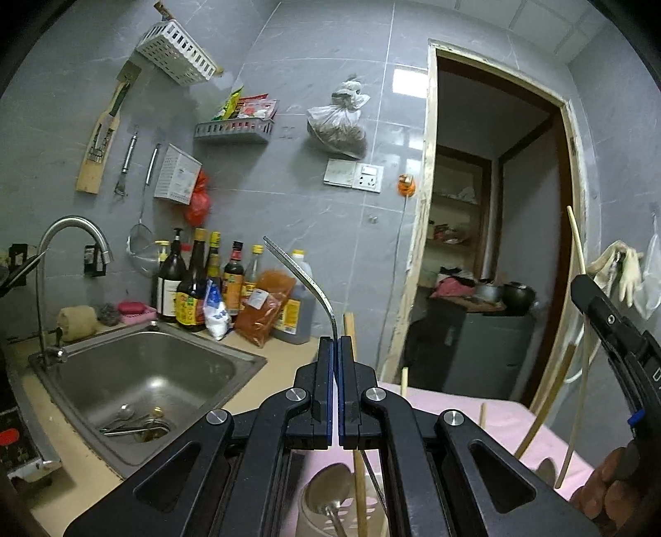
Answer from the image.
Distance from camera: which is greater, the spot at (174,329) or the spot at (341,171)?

The spot at (341,171) is the farther one.

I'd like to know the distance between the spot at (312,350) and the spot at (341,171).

Looks like 20.4 inches.

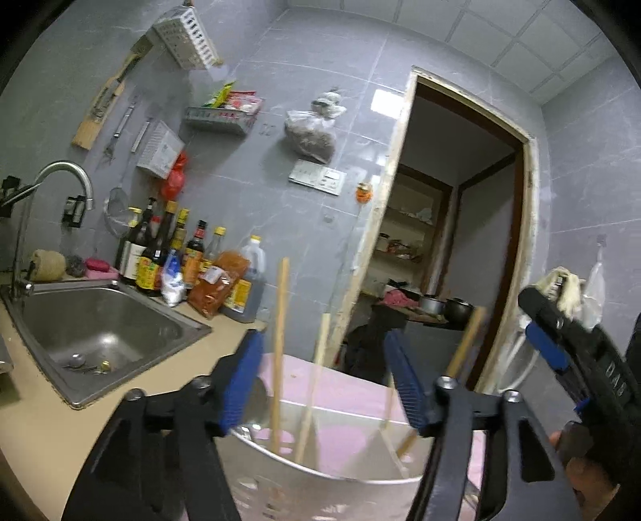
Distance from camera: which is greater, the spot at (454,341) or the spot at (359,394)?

The spot at (454,341) is the farther one.

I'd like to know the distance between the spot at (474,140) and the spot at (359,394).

Looks like 75.1 inches.

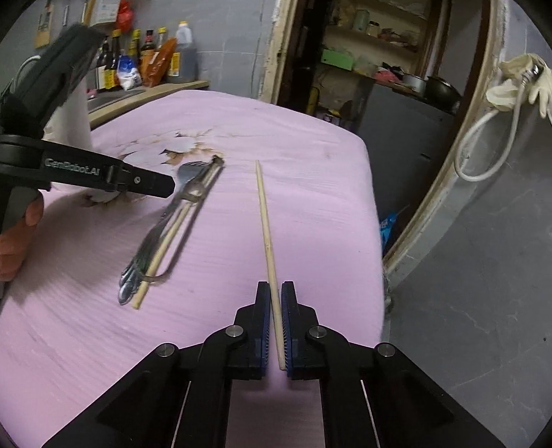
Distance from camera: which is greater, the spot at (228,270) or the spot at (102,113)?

The spot at (102,113) is the farther one.

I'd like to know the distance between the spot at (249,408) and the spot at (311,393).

Looks like 1.3 inches.

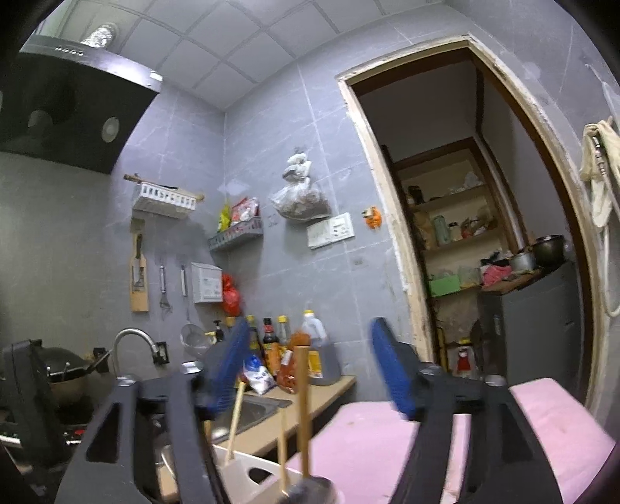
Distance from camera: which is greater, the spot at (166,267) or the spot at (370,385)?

The spot at (166,267) is the farther one.

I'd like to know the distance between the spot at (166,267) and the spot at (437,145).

Looks like 85.8 inches.

